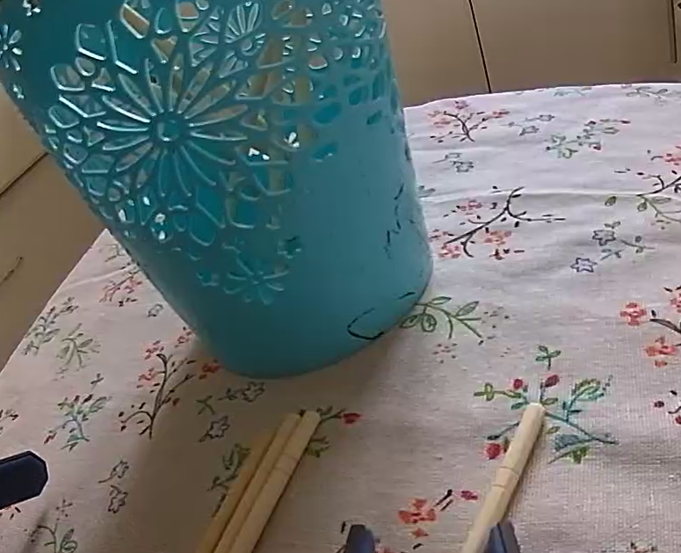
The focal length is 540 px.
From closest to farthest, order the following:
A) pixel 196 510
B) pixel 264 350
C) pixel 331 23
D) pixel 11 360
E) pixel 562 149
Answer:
1. pixel 331 23
2. pixel 196 510
3. pixel 264 350
4. pixel 562 149
5. pixel 11 360

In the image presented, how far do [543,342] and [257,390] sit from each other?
102 millimetres

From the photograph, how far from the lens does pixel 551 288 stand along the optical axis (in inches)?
7.11

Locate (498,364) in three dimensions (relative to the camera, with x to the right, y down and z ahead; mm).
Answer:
(49, 27, 162)

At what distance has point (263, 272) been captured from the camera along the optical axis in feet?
0.538

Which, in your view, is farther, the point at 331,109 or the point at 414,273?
the point at 414,273

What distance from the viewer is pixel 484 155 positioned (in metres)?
0.276

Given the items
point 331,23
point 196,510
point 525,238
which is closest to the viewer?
point 331,23

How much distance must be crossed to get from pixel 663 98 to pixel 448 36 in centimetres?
78.9

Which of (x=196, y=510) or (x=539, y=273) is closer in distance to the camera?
(x=196, y=510)

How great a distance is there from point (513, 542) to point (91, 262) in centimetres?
33.9

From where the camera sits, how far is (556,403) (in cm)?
14.1

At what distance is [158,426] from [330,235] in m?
0.103

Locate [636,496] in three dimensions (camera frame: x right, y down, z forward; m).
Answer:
(0.072, 0.052, 0.110)

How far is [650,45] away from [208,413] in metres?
1.019

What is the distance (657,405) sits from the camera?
0.128 m

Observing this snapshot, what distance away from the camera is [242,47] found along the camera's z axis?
124 millimetres

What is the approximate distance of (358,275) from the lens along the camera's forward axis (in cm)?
17.6

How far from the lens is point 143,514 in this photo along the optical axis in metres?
0.166

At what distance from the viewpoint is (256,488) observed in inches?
6.05

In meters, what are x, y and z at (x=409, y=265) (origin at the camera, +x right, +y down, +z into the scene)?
(0.024, -0.004, 0.192)

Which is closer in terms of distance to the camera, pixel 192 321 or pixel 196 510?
pixel 196 510

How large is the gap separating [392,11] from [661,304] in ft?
3.219
